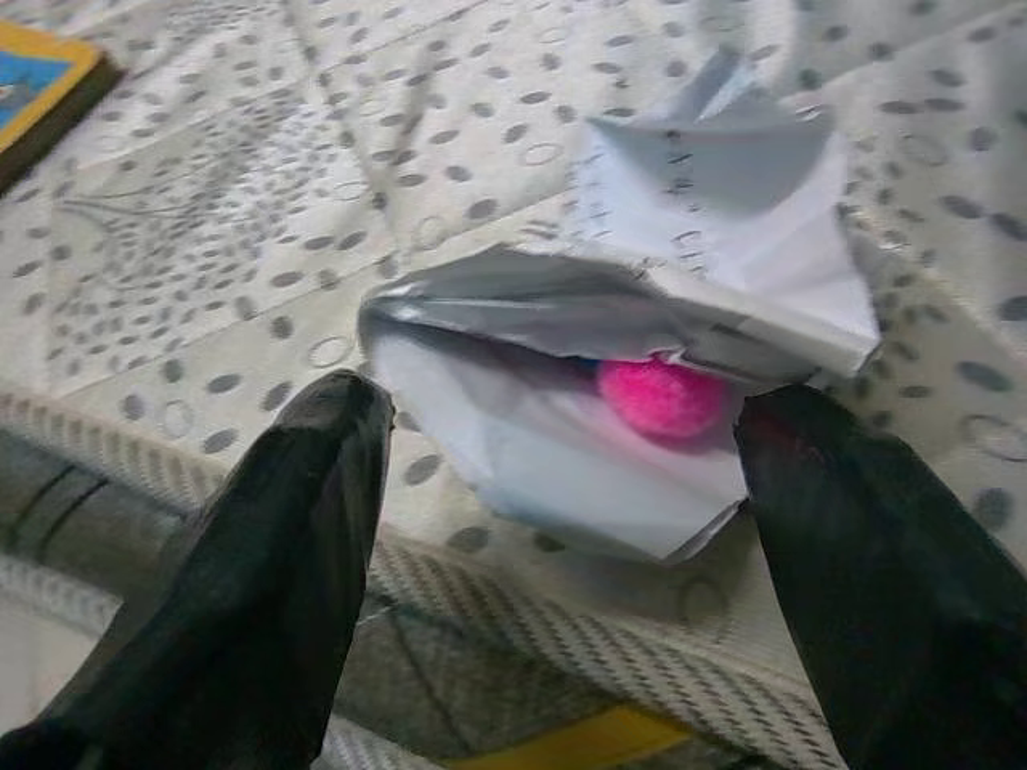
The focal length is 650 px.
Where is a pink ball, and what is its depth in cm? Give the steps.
Location: (661, 397)
Endpoints: (599, 383), (720, 416)
Size in pixels = sqrt((720 - 599)^2 + (416 - 383)^2) = 125 px
Actual size ≈ 2.0 cm
Depth = focal length * actual size / size in pixels = 650 * 2.0 / 125 = 10.4 cm
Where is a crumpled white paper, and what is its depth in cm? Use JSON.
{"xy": [642, 344], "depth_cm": 10.3}
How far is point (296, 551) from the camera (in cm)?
6.3
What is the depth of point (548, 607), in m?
0.108
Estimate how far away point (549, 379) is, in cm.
11.1
